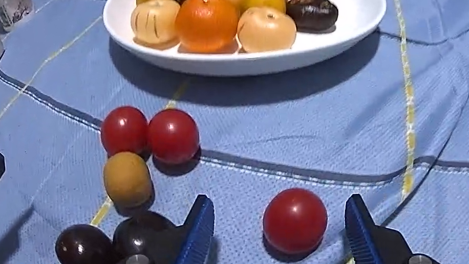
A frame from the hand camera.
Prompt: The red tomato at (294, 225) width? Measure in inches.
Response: 1.1 in.

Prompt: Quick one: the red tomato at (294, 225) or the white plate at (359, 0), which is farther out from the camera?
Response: The white plate.

